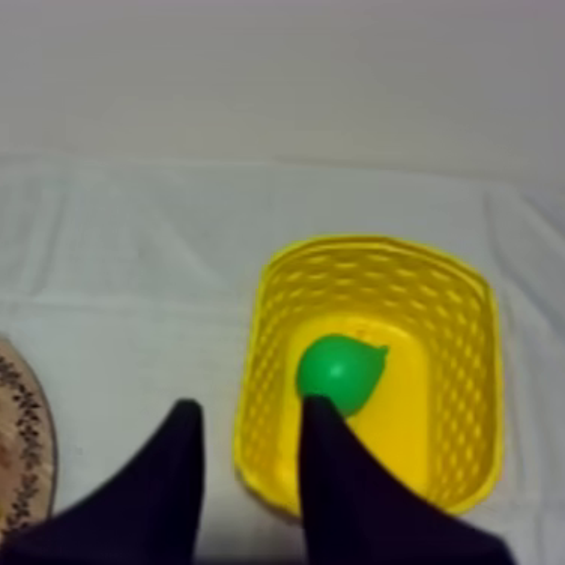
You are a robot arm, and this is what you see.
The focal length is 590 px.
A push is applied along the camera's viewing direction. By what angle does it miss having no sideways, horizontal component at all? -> around 31 degrees
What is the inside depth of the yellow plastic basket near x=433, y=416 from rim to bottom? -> around 103 millimetres
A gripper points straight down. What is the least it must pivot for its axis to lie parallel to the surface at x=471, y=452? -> around 10 degrees
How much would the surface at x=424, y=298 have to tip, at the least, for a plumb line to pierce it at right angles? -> around 81 degrees
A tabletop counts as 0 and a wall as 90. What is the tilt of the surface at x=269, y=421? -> around 70 degrees
